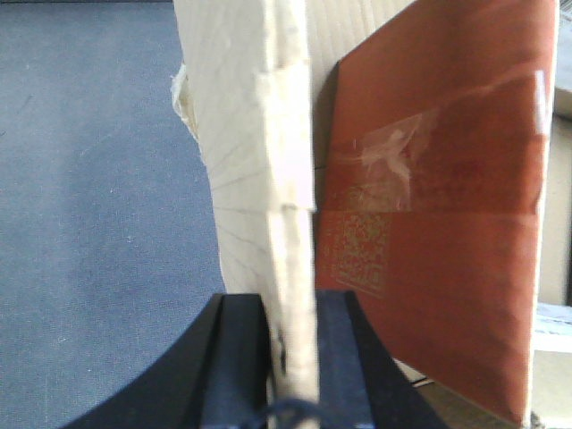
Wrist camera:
[INFO] the tan box seen at (240,134) observed depth: 106 mm
[INFO] pixel (16,19) observed depth: 668 mm
[INFO] depth reading for pixel (126,359): 475 mm
